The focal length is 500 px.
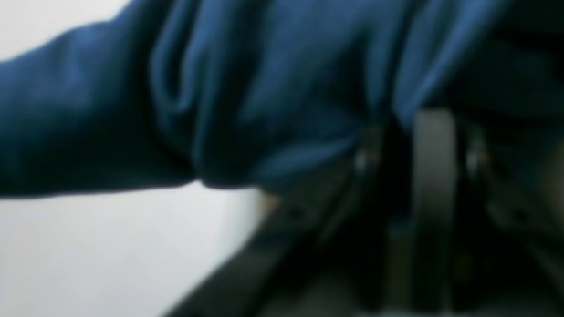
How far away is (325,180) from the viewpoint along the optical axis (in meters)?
0.095

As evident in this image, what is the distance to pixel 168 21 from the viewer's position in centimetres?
13.9

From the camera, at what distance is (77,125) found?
145 millimetres

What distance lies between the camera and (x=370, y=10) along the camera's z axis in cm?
11.5

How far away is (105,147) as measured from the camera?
5.80 inches

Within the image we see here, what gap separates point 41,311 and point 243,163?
0.519 feet

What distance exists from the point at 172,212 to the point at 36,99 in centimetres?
8.6

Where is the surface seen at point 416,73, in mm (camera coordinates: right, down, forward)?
(31, -20, 111)

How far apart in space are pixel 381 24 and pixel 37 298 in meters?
0.211

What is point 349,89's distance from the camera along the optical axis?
0.400ft

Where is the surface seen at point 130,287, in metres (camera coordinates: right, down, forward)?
(-0.059, 0.053, 0.225)

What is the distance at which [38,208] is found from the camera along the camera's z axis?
27.0cm

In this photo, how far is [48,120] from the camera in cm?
14.7

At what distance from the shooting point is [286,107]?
5.03 inches

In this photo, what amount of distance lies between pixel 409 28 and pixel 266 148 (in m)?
0.048

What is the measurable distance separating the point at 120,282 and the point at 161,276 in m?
0.022

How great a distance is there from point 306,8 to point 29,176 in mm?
89

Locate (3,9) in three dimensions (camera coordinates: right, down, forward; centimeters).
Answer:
(-15.8, -8.8, 34.4)
